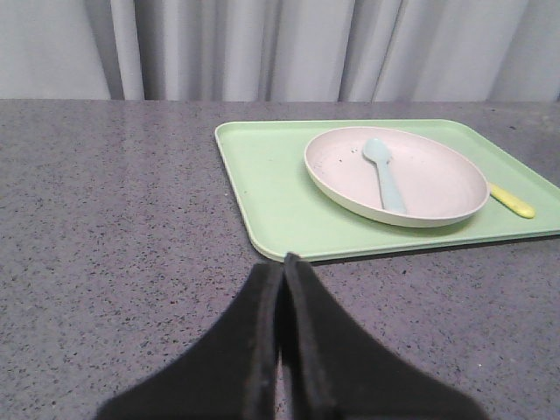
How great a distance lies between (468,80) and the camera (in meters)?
0.785

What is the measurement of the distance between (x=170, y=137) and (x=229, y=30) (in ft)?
0.657

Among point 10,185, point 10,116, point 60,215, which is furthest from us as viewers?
point 10,116

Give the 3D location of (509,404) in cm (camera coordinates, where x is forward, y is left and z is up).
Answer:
(27.6, -14.7, -13.7)

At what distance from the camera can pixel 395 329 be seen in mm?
318

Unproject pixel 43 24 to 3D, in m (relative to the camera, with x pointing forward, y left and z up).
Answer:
(0.540, 0.296, 0.208)

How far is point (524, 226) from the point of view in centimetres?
45.0

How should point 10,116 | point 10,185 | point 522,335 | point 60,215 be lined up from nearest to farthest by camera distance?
point 522,335 < point 60,215 < point 10,185 < point 10,116

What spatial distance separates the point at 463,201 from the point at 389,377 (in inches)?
16.84

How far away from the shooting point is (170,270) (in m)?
0.343

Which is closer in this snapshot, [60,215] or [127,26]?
[60,215]

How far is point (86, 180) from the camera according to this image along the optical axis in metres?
0.435

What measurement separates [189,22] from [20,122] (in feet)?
0.845

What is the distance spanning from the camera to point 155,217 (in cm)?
39.7

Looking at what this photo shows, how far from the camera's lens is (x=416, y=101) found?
2.479 feet

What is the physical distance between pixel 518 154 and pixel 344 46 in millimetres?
301

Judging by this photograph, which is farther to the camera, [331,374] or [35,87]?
[35,87]

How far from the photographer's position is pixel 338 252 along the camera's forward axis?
362 millimetres

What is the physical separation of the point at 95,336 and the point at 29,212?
162 millimetres

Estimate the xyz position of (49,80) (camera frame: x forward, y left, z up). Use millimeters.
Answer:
(580, 310, 148)

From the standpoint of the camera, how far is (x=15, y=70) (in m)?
0.563

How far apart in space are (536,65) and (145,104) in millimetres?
704

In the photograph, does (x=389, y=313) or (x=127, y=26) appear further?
(x=127, y=26)
